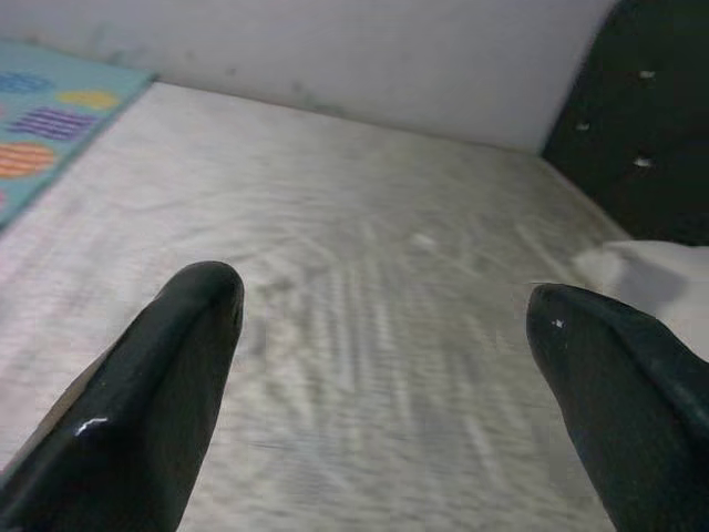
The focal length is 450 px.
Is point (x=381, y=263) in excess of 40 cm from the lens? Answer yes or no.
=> Yes
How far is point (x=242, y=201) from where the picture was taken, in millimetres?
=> About 812 mm
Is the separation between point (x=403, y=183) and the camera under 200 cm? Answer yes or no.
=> Yes
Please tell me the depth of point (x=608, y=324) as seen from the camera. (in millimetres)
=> About 75 mm
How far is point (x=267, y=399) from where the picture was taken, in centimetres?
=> About 48.5 cm
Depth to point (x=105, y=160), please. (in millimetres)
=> About 812 mm
